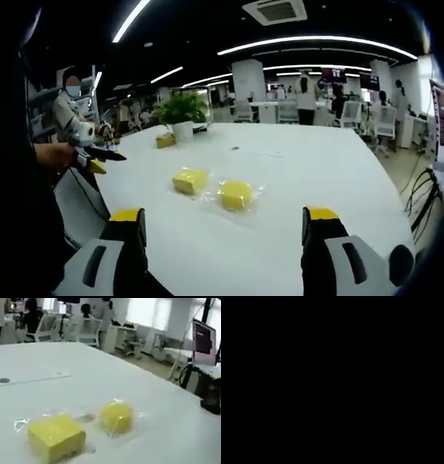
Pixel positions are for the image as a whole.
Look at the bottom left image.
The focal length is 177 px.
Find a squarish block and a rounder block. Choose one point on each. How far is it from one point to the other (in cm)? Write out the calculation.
Squarish block: at (57, 437), depth: about 29.0 cm
Rounder block: at (117, 418), depth: about 38.8 cm
Offset in the image plane: about 11.7 cm
Depth offset = 38.8 - 29.0 = 9.8 cm
Straight-line distance = sqrt(offset in the image plane^2 + depth offset^2) = sqrt(11.7^2 + 9.8^2) = 15.3 cm
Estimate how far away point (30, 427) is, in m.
0.30
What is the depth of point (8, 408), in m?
0.41
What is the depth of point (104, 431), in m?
0.39
